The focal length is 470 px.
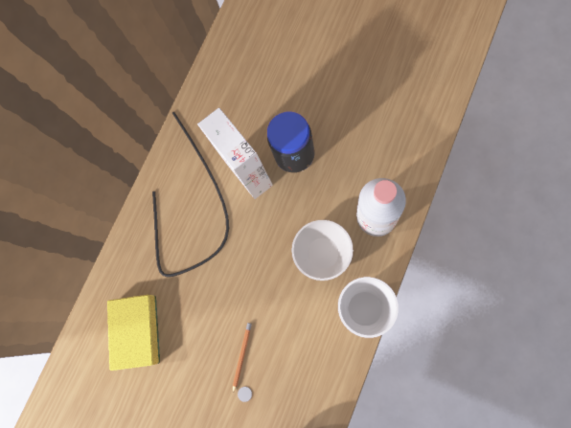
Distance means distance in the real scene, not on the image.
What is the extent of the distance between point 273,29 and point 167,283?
51.3 cm

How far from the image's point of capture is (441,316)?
1366 millimetres

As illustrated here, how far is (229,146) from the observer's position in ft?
2.194

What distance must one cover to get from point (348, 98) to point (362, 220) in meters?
0.248

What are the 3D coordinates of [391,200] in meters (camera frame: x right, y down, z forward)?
(0.143, -0.018, 0.632)

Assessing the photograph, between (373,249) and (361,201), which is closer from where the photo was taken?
(361,201)

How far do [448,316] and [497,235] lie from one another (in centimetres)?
28.7

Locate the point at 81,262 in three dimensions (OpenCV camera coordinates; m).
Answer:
(-0.590, 0.142, 1.358)

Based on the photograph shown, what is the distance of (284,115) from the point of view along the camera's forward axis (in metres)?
0.732

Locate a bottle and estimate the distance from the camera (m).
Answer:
(380, 206), 0.651 m

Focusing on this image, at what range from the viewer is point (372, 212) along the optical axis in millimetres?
665

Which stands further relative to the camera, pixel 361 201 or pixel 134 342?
pixel 134 342

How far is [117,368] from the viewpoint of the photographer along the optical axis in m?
0.750

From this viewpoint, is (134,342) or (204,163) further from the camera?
(204,163)

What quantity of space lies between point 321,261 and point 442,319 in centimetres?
74.6

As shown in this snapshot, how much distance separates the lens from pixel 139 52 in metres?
1.250

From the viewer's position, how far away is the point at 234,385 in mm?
746

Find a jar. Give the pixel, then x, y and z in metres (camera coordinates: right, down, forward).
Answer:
[290,142], at (0.008, -0.111, 0.720)

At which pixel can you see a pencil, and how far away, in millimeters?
[241,356], 754 millimeters

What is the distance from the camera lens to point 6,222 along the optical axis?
1.028 metres
